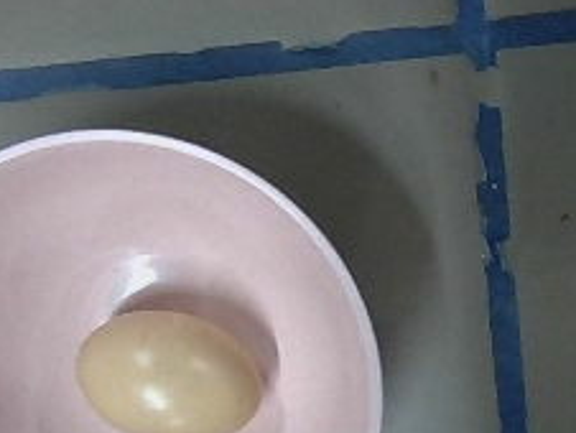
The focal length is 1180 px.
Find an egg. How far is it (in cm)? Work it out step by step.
Pixel: (161, 375)
Opposite edges: (82, 348), (256, 406)
Size in pixels = √((256 − 82)² + (406 − 348)²) = 183 px
Actual size ≈ 5.8 cm
Distance from the camera = focal length × actual size ÷ size in pixels = 1180 × 5.8 ÷ 183 = 37.4 cm
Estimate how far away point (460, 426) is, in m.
0.41
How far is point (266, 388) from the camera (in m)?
0.40
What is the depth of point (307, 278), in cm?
37.7
